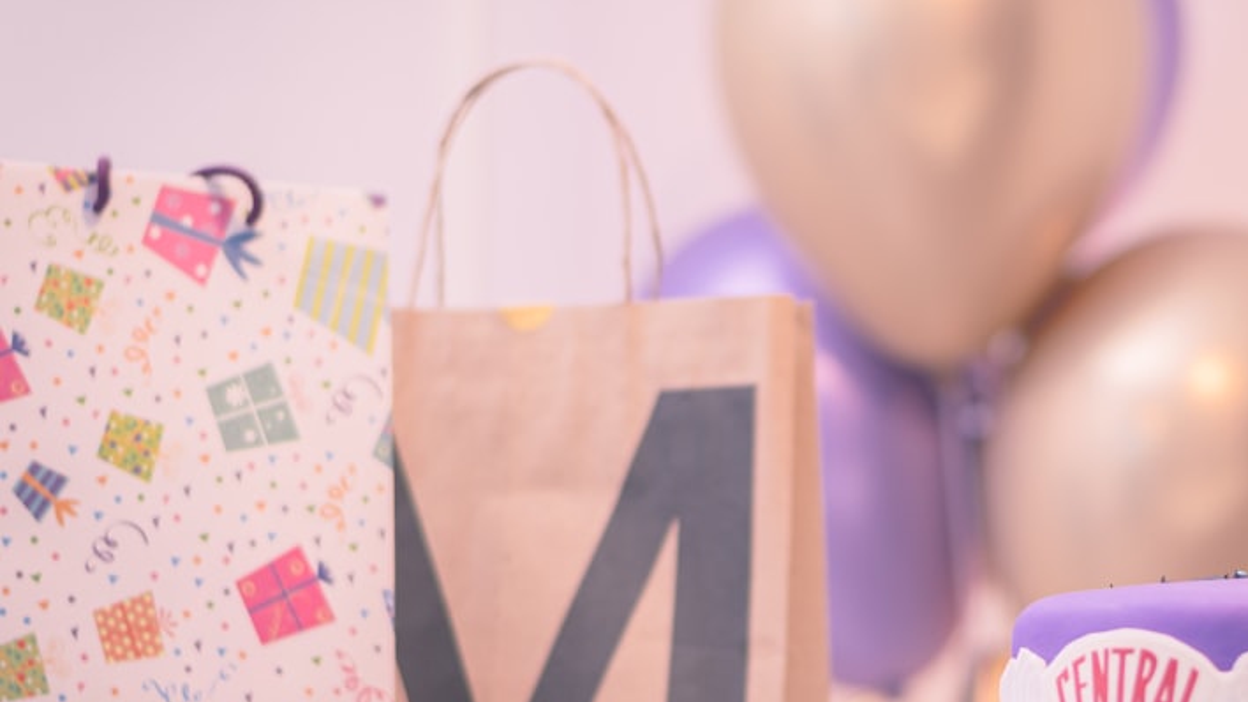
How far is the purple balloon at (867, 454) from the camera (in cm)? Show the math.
Endpoints: (742, 211), (937, 654)
Real size ≈ 22.1 cm
Apparent size = sqrt((937 - 742)^2 + (654 - 211)^2) = 484 px
Focal length ≈ 4690 px
Depth = focal length * real size / apparent size = 4690 * 22.1 / 484 = 214.2 cm
